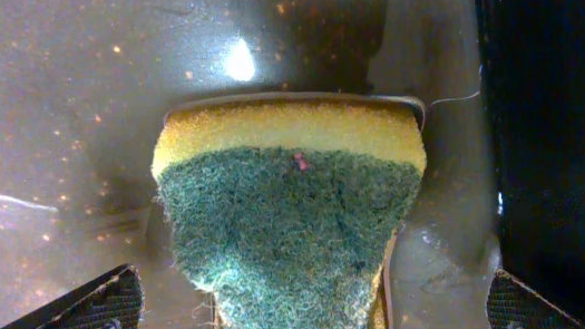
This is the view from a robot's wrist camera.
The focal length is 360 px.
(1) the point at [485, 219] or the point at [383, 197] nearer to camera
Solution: the point at [383, 197]
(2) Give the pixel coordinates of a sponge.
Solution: [289, 209]
